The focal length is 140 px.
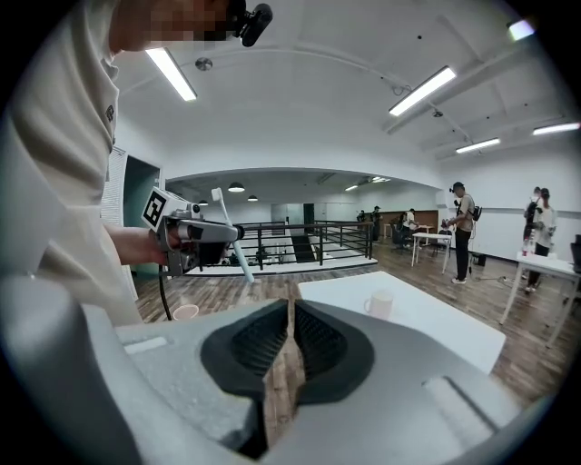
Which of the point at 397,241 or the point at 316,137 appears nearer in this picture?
the point at 316,137

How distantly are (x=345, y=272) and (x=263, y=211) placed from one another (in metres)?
5.065

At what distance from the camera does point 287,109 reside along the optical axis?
2.190 m

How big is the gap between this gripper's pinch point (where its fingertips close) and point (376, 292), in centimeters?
52.0

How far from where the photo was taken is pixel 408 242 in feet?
11.826

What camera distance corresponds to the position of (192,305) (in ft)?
3.817

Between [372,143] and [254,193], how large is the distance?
5237 millimetres

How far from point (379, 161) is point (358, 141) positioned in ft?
2.296

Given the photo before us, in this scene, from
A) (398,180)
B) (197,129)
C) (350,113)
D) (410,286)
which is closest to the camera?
(410,286)

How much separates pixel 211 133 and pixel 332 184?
573.2 cm

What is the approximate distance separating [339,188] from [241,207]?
5054 mm

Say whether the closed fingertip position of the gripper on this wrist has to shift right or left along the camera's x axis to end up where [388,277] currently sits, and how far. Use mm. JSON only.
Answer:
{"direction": "right", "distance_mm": 639}

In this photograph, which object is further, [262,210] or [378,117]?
[262,210]

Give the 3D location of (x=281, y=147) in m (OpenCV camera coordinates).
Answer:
(-0.204, -1.556, 2.350)

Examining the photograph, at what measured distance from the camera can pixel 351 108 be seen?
2343mm

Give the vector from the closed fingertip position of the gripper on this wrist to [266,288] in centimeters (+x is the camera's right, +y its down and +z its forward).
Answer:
(-42.2, 90.4, 200.1)

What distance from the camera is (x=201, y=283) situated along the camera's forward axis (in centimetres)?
215.0

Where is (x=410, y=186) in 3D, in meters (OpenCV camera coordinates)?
(4.889, -1.790, 4.474)

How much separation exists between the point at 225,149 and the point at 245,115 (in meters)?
0.784

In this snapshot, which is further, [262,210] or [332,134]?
[262,210]

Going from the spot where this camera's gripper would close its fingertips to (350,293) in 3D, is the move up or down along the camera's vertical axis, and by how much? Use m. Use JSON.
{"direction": "down", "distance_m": 0.277}

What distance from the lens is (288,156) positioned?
2397 millimetres

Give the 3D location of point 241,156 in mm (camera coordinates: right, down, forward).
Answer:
(-943, -1360, 2275)

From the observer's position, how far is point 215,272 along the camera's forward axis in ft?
8.397

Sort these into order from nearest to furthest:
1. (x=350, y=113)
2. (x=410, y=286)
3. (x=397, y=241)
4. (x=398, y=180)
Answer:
(x=410, y=286), (x=350, y=113), (x=398, y=180), (x=397, y=241)

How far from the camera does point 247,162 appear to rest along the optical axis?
230.7 centimetres

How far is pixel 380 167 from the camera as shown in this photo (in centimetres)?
274.3
